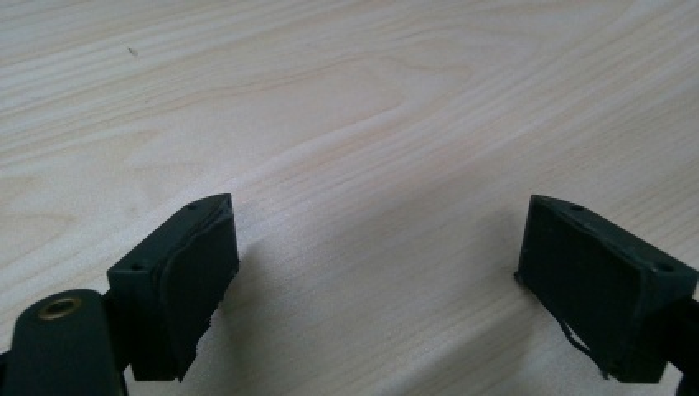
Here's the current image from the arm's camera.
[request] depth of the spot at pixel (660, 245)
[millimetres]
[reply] 115mm
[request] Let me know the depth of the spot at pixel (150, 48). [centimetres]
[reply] 15.0cm
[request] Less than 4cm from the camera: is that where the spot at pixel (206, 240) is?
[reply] no
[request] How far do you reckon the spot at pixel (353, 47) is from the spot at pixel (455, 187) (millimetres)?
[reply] 75mm
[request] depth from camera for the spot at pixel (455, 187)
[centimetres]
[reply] 12.3cm
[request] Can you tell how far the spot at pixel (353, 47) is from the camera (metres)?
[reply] 0.151m
